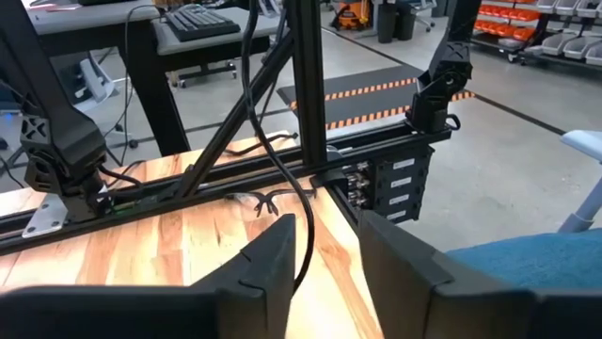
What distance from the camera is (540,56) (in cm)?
282.4

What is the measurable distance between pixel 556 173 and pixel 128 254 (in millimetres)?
2073

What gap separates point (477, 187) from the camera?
161.5 cm

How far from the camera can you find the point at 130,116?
2.537 meters

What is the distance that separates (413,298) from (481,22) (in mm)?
4184

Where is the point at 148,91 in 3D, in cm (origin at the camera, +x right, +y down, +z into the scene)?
(-40.4, -21.0, 78.8)

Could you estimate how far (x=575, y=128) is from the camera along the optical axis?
6.721 feet

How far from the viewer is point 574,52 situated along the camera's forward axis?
2.604 meters

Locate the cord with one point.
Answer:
[310,231]

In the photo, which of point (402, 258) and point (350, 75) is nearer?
point (402, 258)

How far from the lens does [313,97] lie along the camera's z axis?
456 millimetres

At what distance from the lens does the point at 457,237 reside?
1.347 metres

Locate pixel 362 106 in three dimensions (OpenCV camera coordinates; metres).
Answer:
(0.482, -0.532, 2.479)

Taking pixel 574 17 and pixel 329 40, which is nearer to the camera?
pixel 574 17

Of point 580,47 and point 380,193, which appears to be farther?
point 580,47

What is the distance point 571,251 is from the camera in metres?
0.461

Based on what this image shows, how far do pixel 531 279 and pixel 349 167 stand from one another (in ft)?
1.061

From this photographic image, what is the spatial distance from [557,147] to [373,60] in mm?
2133
